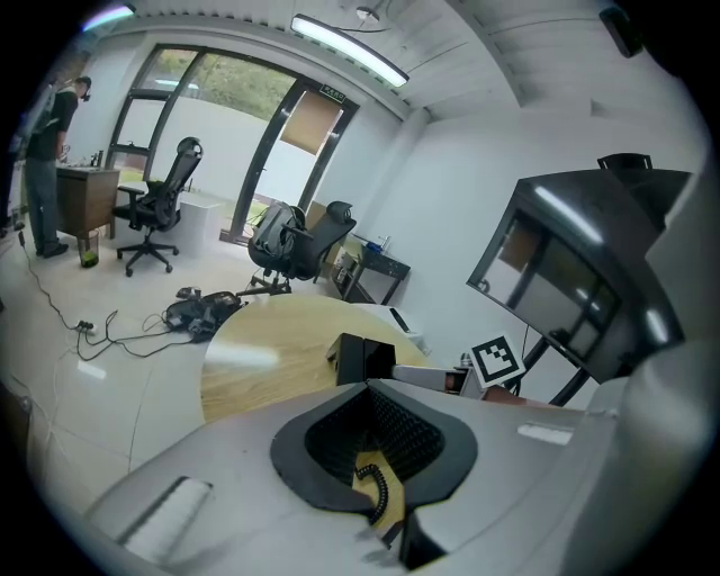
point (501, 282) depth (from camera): 61.4 centimetres
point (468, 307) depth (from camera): 94.6 centimetres
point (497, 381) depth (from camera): 15.1 centimetres
